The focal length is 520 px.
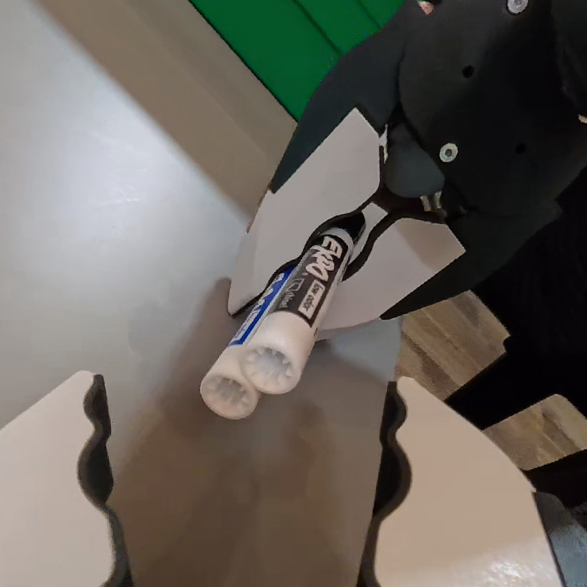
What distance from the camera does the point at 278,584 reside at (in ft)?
0.560

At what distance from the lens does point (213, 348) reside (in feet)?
0.720

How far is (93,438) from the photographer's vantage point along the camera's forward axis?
94mm

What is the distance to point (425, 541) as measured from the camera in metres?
0.074

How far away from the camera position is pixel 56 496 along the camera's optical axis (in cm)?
7.8

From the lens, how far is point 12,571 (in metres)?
0.063

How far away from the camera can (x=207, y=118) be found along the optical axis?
32.5 centimetres

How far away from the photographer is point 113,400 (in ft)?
0.561

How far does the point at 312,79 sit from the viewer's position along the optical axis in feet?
1.277

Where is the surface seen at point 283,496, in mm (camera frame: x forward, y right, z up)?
(197, -5, -84)
